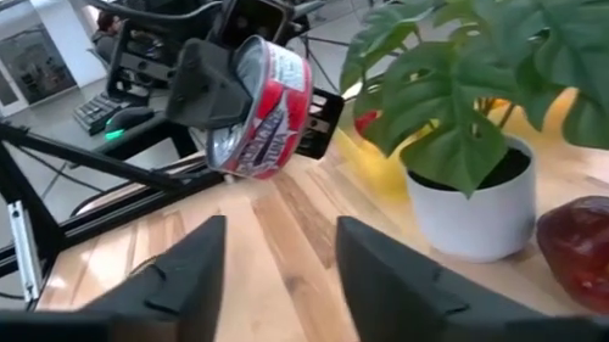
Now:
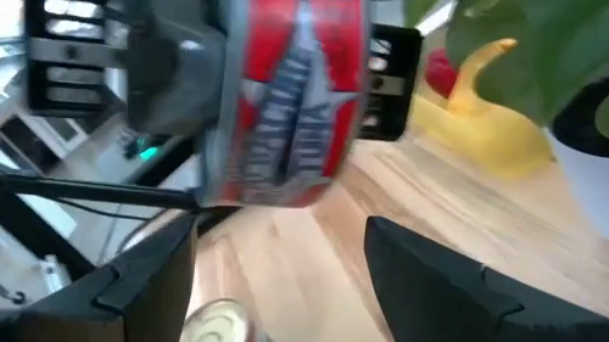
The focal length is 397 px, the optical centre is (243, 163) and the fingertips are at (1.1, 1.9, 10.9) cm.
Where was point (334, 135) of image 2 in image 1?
[285, 148]
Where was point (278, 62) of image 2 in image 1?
[269, 113]
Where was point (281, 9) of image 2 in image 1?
[276, 90]
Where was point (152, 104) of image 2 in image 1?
[186, 108]
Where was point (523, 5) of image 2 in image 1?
[383, 97]
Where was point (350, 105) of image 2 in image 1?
[294, 137]
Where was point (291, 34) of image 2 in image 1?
[278, 103]
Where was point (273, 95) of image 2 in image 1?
[264, 126]
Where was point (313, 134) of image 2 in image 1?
[277, 146]
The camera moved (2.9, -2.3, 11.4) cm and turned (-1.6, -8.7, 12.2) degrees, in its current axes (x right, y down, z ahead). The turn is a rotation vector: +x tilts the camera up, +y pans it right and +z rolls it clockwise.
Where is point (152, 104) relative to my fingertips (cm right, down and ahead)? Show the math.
Match in image 1: (186, 108)
Lens distortion: small
Without the rotation = (186, 108) rotated by (1.6, 8.7, -12.2) degrees = (235, 104)
Parallax in x = 235 − 152 = 83 px
Pixels from centre = 235 − 243 = -8 px
Depth = (focal length × move right − pixels from centre × move ahead) / parallax = (397 × 2.9 − (-8) × 11.4) / 83 = (1151.3 − (-91.2)) / 83 = 1242.5 / 83 = 15.0 cm
Right of the camera = (x − centre x) × depth / focal length = (152 − 243) × 15.0 / 397 = -3.4 cm
Down from the camera = (y − centre y) × depth / focal length = (104 − 163) × 15.0 / 397 = -2.2 cm
Offset = (right, down, depth) − fingertips = (-3.4, -2.2, 15.0) − (1.1, 1.9, 10.9) = (-4.5, -4.1, 4.1) cm
Is that point where the fingertips would close? no
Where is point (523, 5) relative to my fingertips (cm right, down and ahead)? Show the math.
Match in image 1: (383, 97)
Lens distortion: small
Without the rotation = (383, 97) rotated by (1.6, 8.7, -12.2) degrees = (436, 44)
Parallax in x = 436 − 523 = -87 px
Pixels from centre = 436 − 243 = 193 px
Depth = (focal length × move right − pixels from centre × move ahead) / parallax = (397 × 2.9 − 193 × 11.4) / (-87) = (1151.3 − 2200.2) / (-87) = -1048.9 / (-87) = 12.1 cm
Right of the camera = (x − centre x) × depth / focal length = (523 − 243) × 12.1 / 397 = 8.5 cm
Down from the camera = (y − centre y) × depth / focal length = (5 − 163) × 12.1 / 397 = -4.8 cm
Offset = (right, down, depth) − fingertips = (8.5, -4.8, 12.1) − (1.1, 1.9, 10.9) = (7.4, -6.7, 1.2) cm
Is that point where the fingertips would close? no
